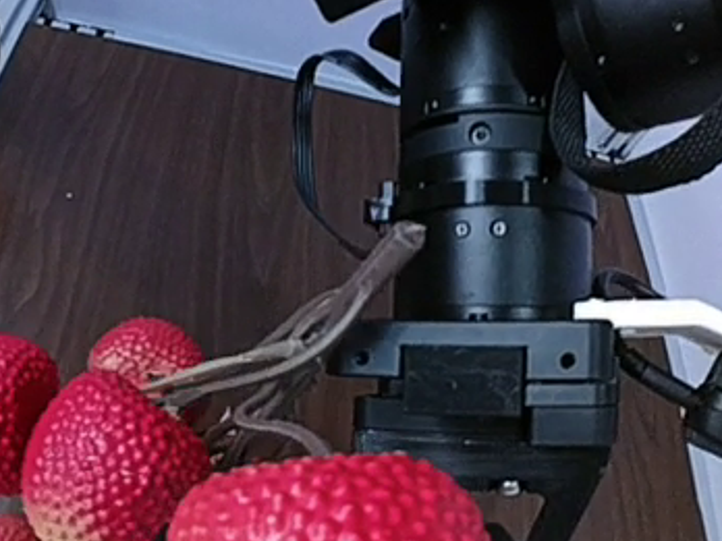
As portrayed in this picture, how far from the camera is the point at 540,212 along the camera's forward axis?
0.581ft

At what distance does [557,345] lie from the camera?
145 mm

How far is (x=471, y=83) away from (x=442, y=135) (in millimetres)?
16

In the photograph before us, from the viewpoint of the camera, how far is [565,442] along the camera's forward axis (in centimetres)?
14.5

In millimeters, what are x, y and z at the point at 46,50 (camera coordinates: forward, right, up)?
(617, -308, 210)

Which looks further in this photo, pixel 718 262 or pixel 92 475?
pixel 718 262

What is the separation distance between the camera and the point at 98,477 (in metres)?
0.118

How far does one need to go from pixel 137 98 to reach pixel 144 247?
16.7 cm

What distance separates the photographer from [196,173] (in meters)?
0.607

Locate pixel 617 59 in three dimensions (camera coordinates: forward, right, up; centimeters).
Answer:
(15.6, 6.2, 4.9)

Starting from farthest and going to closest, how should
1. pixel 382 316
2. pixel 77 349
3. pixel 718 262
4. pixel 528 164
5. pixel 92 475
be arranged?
pixel 718 262
pixel 382 316
pixel 77 349
pixel 528 164
pixel 92 475

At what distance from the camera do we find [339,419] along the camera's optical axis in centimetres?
53.3

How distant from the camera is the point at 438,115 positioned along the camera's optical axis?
18.6cm

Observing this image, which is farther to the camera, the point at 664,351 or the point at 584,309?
the point at 664,351

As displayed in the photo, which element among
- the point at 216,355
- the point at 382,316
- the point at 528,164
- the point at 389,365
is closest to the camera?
the point at 389,365

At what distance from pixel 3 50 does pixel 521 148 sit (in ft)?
1.968

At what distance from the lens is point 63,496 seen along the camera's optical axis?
0.116 metres

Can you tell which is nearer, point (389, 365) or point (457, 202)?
point (389, 365)

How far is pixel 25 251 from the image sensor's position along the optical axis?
20.01 inches

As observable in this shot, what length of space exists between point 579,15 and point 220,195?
0.479 m

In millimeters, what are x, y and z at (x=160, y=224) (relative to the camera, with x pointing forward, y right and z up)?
(566, -165, 36)

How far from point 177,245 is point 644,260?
51.2cm

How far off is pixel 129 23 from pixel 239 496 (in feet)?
2.464
